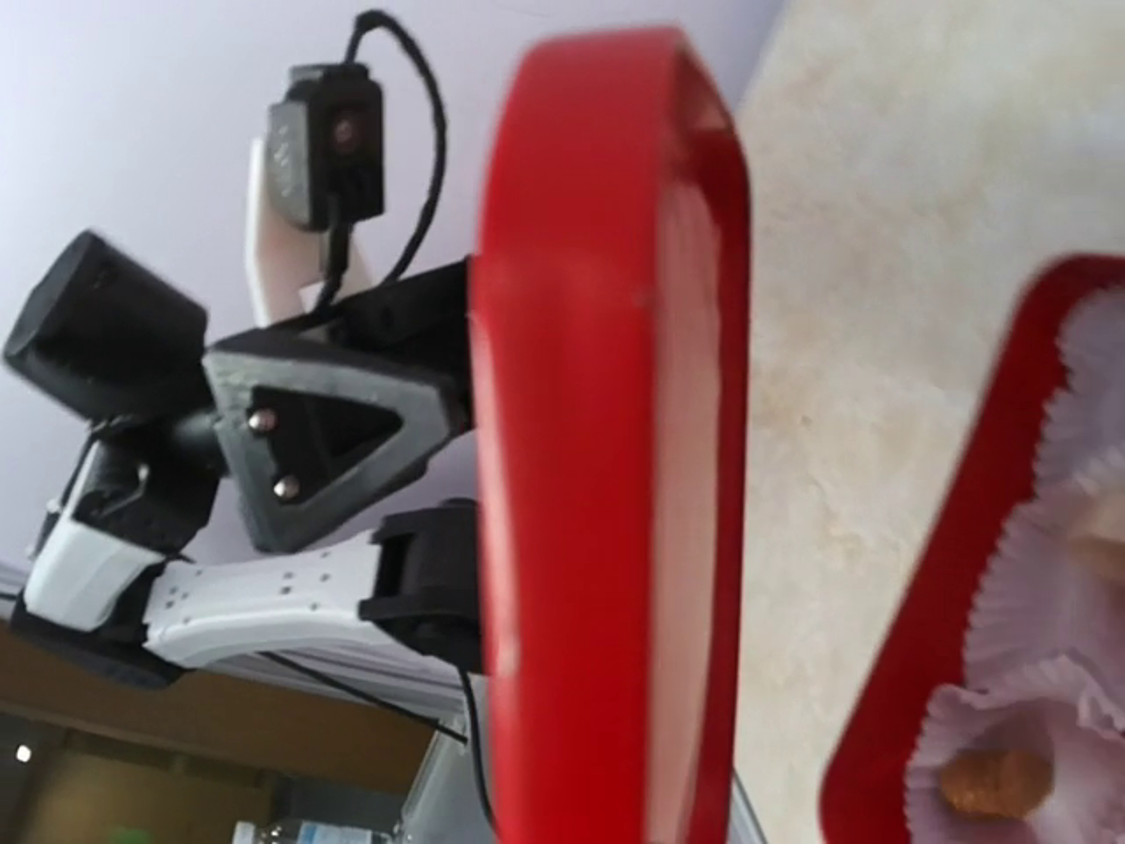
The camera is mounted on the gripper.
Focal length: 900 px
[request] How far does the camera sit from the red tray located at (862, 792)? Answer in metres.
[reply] 0.253
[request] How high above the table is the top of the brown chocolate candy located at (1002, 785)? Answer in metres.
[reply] 0.018
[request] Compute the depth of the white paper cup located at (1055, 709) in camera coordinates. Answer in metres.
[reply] 0.237
